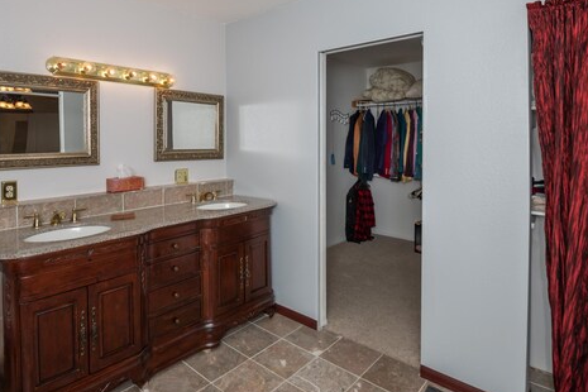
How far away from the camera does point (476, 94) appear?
1901mm

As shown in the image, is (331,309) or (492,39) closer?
(492,39)

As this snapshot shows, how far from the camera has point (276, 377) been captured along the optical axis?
7.20 ft

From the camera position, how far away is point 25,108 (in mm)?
2060

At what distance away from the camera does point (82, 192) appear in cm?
236

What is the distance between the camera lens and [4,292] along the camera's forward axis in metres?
1.64

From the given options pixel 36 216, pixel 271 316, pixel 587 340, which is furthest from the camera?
pixel 271 316

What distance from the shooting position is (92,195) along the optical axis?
2.35m

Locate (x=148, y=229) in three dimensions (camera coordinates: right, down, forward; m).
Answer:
(-0.84, 0.19, 2.08)

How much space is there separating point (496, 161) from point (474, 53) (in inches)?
22.3

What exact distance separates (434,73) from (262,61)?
4.58 ft

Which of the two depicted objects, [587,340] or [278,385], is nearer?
[587,340]

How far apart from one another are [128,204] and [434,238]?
204 cm

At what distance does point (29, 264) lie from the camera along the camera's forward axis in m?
1.63

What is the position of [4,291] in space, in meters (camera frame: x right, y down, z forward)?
(-1.33, 0.44, 1.64)

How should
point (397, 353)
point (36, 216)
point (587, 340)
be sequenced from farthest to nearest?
point (397, 353) > point (36, 216) > point (587, 340)

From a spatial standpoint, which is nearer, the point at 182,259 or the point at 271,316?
the point at 182,259

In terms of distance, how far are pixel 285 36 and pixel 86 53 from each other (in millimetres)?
1390

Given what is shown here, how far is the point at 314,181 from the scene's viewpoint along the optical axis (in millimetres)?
2652

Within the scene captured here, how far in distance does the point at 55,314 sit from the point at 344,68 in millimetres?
4123

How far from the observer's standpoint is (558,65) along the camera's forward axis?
1.63 m

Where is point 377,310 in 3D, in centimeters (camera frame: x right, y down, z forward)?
(66, 91, 303)

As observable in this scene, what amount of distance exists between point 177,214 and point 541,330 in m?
2.33
